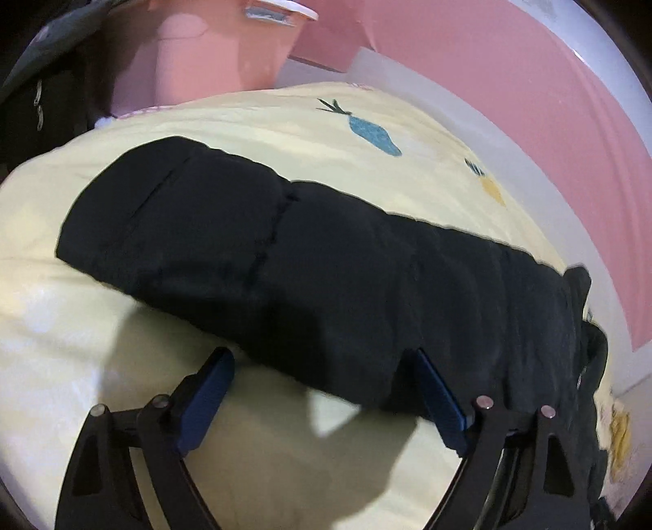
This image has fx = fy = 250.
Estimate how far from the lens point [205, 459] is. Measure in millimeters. About 77 mm from the camera.
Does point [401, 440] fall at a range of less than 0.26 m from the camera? Yes
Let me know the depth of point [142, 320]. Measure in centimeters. I'd say 9.5 cm.
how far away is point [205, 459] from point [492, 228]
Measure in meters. Straight line: 0.477 m.
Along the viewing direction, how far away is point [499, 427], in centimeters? Its depth is about 5.1 cm.
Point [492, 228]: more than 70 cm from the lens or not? No
